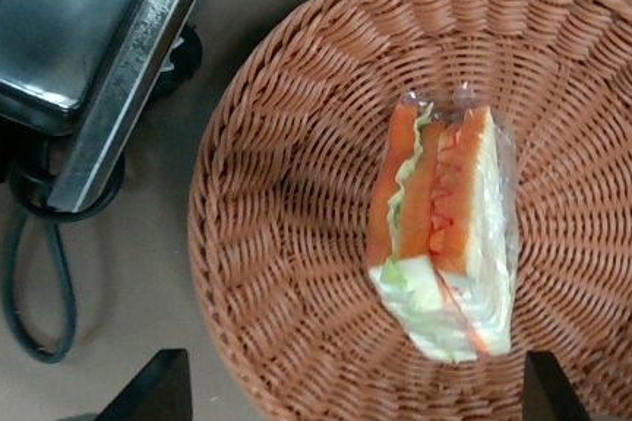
The separation between the fingertips and the metal clamp at (135, 56) measures 169 mm.
You point straight at the sandwich at (444, 230) after moving 28 mm to the right and 24 mm up.
From where the picture was taken, the sandwich at (444, 230) is about 213 mm away.
